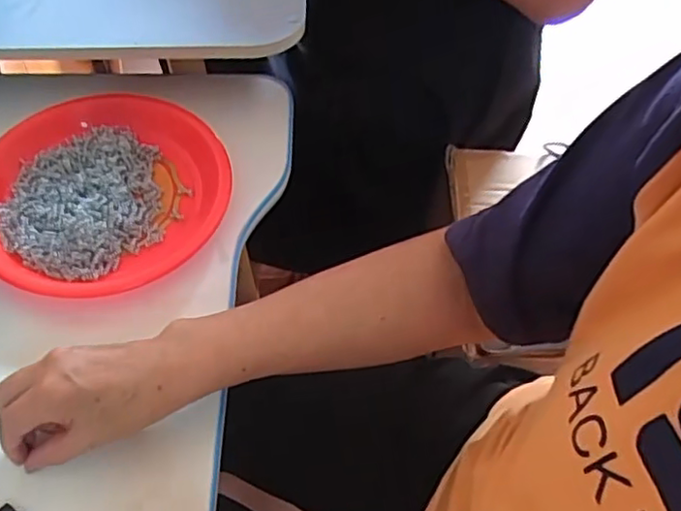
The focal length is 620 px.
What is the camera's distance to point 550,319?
15.75 inches

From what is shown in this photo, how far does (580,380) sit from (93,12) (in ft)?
1.90

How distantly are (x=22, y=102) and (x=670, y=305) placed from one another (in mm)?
633

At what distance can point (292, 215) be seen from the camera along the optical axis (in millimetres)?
877

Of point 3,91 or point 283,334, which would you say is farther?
point 3,91

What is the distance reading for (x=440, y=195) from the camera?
0.92 metres

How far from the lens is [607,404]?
0.897 ft

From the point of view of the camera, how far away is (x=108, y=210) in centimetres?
50.3

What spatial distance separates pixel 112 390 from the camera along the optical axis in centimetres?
35.8

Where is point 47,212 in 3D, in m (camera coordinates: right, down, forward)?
(-0.253, -0.037, 0.497)

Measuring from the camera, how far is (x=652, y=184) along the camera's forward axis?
0.920 feet

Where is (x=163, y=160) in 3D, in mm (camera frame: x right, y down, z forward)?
(-170, -89, 567)

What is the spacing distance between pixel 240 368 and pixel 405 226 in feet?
1.84

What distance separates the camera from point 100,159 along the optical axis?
0.54 m

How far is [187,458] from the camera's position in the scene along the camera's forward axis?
39.4cm

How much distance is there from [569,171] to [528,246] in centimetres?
4.2

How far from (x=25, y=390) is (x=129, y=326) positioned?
0.391 ft

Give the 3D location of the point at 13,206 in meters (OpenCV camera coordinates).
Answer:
(-0.294, -0.045, 0.510)

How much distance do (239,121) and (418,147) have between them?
11.65 inches
